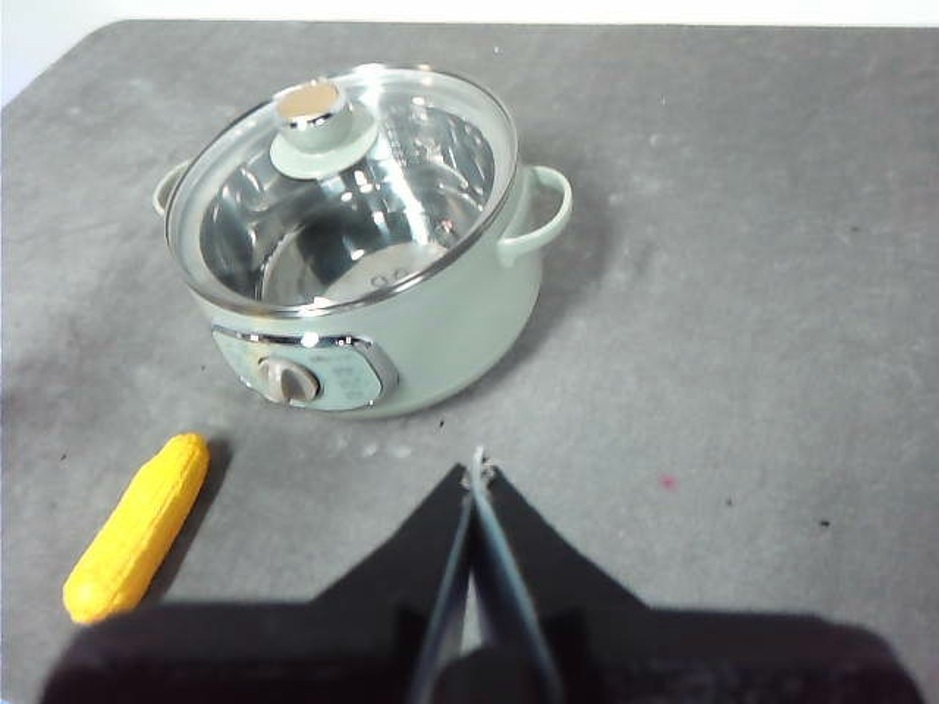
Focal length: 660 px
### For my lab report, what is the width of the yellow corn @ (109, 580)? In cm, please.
approximately 4.3 cm

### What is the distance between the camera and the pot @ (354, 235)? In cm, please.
approximately 55.0 cm

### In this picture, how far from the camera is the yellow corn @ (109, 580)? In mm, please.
approximately 408 mm

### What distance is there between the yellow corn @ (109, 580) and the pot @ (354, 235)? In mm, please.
approximately 302 mm

